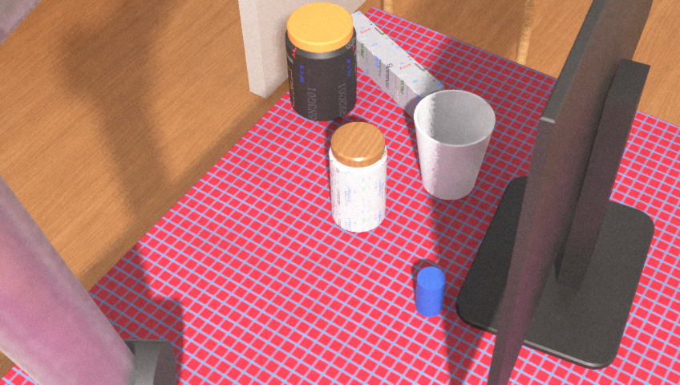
the cylinder seen at x=430, y=291 depth value (m) = 0.93
proximity winner the jar seen at x=321, y=61 vs the point at x=529, y=374 = point at x=529, y=374
depth of the point at x=92, y=370 (m) = 0.63
the point at x=110, y=156 depth value (m) = 2.40
range to the box seen at x=391, y=66 (m) = 1.16
viewer distance to the point at x=342, y=74 (m) = 1.10
